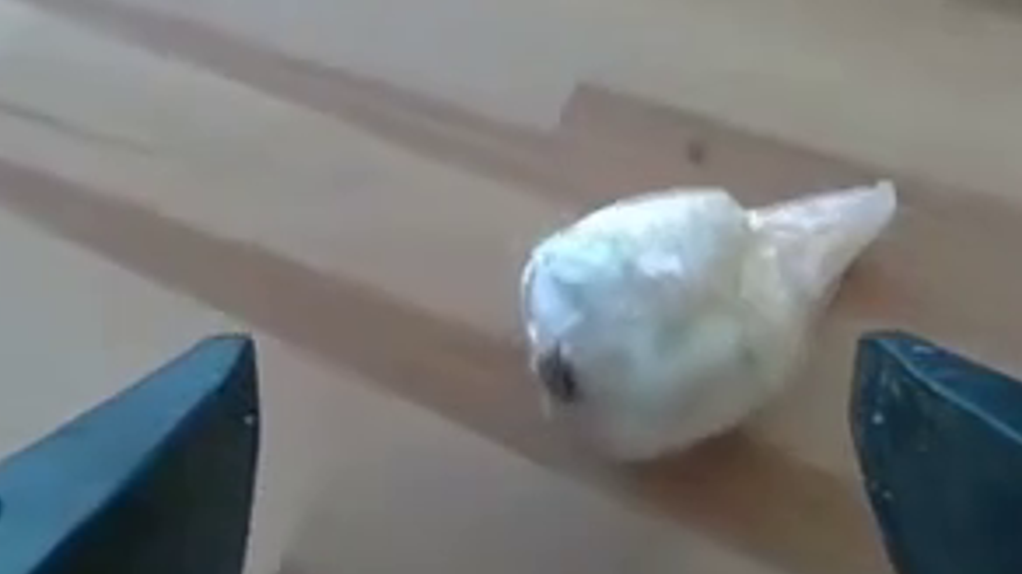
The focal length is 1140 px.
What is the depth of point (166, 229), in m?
0.213
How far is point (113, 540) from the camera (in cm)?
7.0
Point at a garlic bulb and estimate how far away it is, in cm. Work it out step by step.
Position in the image: (677, 316)
Edges: (706, 189), (715, 434)
Apparent size = √((715 − 706)² + (434 − 189)²) = 245 px
Real size ≈ 3.5 cm
Depth = focal length × real size ÷ apparent size = 1140 × 3.5 ÷ 245 = 16.3 cm
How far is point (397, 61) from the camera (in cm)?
22.7
